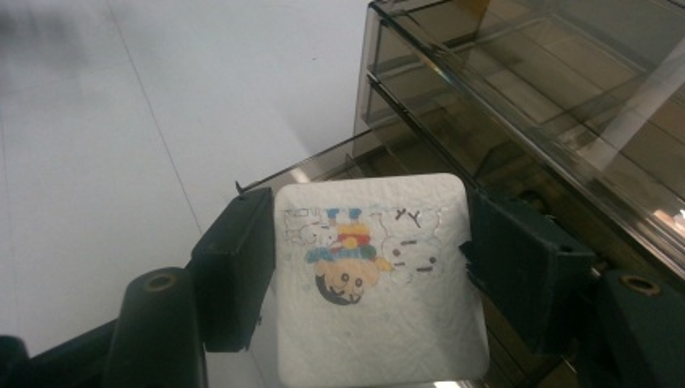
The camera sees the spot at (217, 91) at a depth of 10.5 inches.
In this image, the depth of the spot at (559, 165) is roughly 4.0 inches.
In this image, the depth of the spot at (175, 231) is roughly 7.8 inches.
